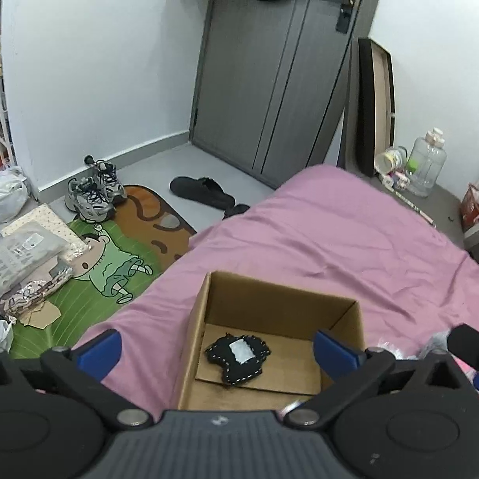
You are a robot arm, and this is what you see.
[request] What would the black slipper at [203, 190] measure tip to tip in cm? Round it.
[reply] 28
[request] Which is farther out, the black slipper at [203, 190] or the box at [233, 304]?
[reply] black slipper
